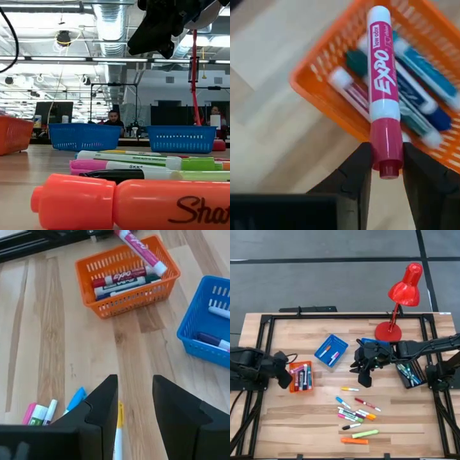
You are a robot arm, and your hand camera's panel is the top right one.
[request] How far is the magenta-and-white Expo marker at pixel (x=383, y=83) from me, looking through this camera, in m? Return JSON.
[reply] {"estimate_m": 0.113}
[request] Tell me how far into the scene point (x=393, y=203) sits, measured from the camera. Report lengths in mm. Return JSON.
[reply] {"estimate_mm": 204}
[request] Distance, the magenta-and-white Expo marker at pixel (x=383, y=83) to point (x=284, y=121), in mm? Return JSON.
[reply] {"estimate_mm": 113}
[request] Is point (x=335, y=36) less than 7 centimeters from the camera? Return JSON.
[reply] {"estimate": false}
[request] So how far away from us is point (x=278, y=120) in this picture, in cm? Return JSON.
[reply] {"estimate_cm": 19.4}
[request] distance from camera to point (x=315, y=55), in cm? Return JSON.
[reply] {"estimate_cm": 14.4}
